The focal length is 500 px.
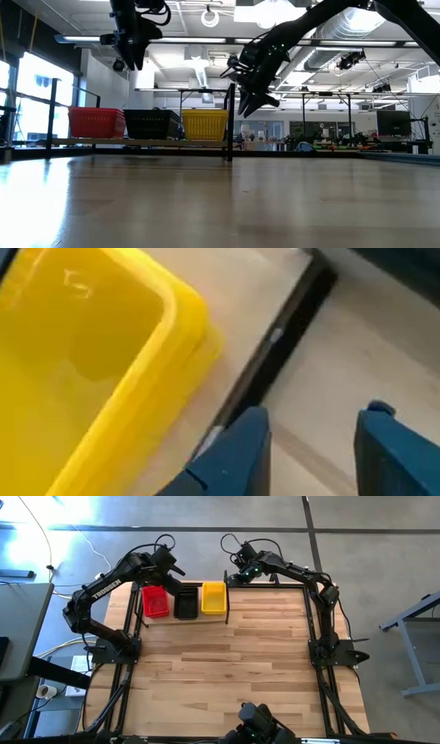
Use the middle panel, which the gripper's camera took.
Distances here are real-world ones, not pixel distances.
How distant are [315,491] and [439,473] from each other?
169 mm

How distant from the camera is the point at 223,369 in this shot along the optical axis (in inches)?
7.96

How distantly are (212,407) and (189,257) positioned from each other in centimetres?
6.4

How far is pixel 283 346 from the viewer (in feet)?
0.774

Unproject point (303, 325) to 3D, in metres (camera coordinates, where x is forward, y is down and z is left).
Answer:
(0.236, -0.023, -0.041)

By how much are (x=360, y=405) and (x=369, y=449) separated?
14.1cm

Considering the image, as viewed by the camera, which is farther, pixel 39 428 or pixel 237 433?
pixel 39 428

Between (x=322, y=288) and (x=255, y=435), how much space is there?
156mm

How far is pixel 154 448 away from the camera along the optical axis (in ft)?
0.687

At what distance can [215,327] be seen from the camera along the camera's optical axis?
200 millimetres

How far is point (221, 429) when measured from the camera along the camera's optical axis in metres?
0.214

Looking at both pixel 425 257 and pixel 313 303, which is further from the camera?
pixel 313 303

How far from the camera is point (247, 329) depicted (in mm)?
198

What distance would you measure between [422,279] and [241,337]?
0.271ft

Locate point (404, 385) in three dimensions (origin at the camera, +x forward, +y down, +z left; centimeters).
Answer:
(21.9, 0.6, -8.4)

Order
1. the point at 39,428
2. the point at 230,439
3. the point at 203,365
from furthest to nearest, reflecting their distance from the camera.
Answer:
1. the point at 39,428
2. the point at 203,365
3. the point at 230,439

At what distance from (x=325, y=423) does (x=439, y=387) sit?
55 millimetres

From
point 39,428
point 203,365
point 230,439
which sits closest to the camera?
point 230,439

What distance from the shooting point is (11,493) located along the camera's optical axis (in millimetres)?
221

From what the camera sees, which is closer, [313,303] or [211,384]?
[211,384]

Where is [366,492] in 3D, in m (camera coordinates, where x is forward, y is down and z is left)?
(0.095, 0.023, -0.028)

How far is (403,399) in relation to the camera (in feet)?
0.720

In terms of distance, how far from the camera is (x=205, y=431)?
0.677 ft
